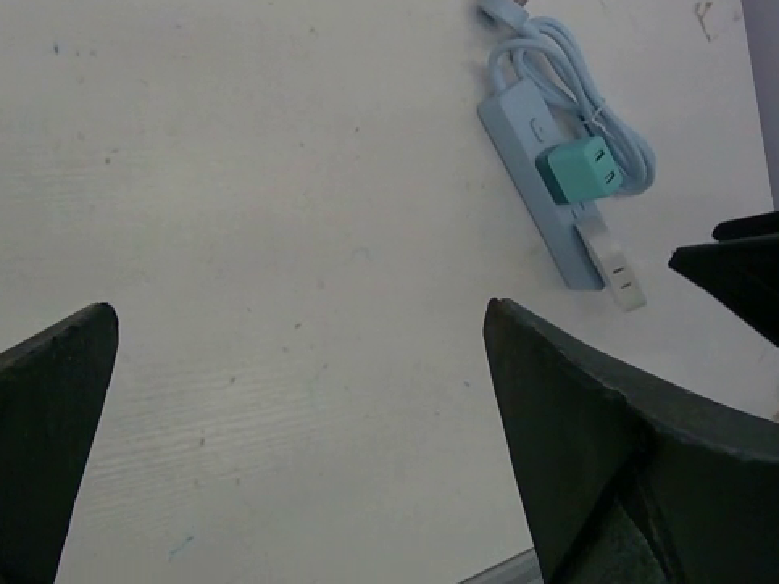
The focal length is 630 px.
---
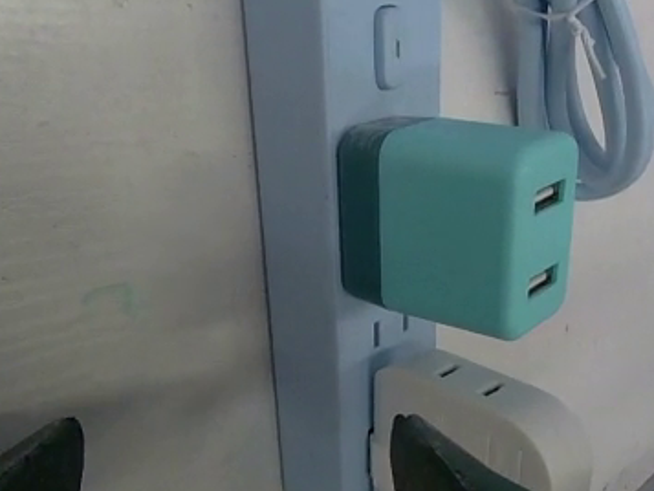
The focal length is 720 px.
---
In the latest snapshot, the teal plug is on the right.
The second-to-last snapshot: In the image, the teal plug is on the right.
